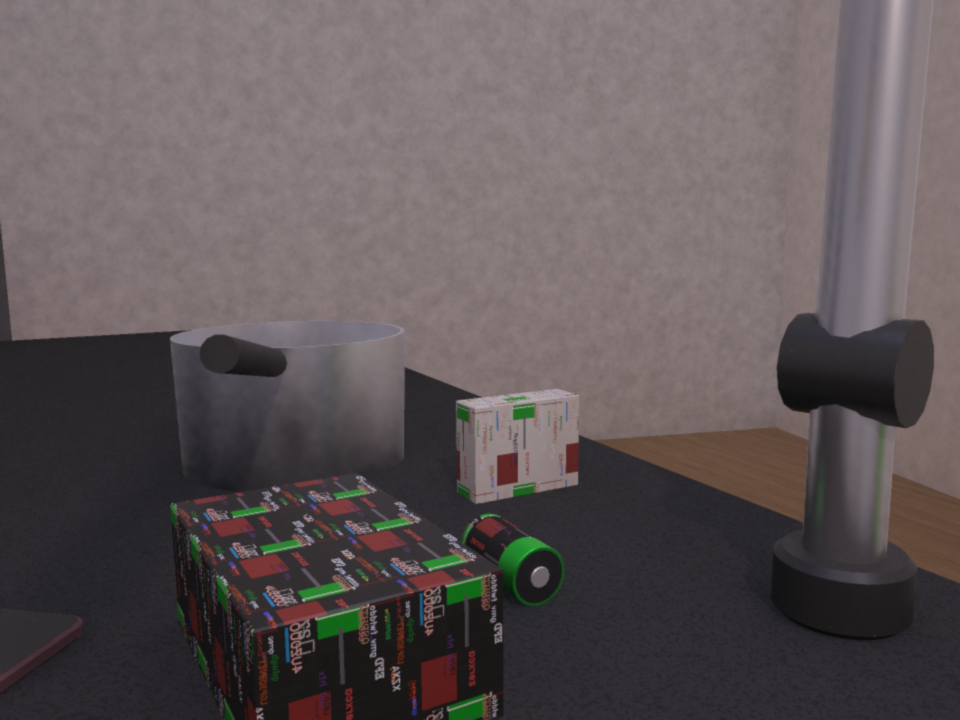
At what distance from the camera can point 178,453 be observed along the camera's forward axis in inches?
29.70

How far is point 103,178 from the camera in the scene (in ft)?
11.254

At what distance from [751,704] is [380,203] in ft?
11.555

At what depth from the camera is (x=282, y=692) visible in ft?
0.940

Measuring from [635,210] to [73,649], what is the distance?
150.98 inches

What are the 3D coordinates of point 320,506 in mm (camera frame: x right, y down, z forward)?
(-80, 73, 405)

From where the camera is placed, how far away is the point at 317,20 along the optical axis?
139.11 inches

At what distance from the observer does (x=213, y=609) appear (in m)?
0.335

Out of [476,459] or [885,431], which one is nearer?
[885,431]

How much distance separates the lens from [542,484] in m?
0.630

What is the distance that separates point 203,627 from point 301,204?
344.0 cm

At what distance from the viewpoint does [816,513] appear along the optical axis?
412 mm

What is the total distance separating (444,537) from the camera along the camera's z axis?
0.362 meters

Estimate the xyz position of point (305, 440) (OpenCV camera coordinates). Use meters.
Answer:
(-0.137, 0.063, 0.634)

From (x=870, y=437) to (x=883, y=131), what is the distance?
0.476 feet

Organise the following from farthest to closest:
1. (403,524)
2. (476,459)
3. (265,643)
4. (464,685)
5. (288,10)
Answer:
(288,10)
(476,459)
(403,524)
(464,685)
(265,643)

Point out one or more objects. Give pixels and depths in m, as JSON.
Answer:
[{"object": "box", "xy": [516, 444], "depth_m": 0.614}, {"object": "pot", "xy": [291, 407], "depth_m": 0.627}]

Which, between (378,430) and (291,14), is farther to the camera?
(291,14)
